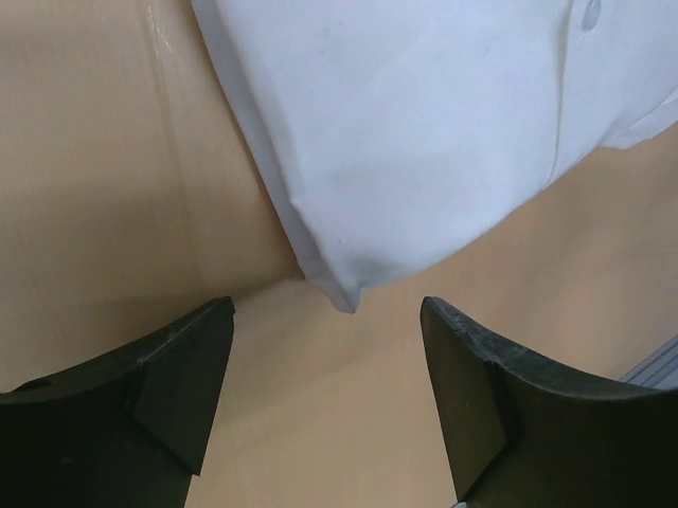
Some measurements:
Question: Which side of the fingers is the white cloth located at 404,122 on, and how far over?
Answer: 2.7 centimetres right.

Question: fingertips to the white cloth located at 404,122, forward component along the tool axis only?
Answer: 4.4 centimetres.

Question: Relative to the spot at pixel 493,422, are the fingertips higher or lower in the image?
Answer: Higher.

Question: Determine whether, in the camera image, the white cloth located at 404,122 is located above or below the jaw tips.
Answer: Above.

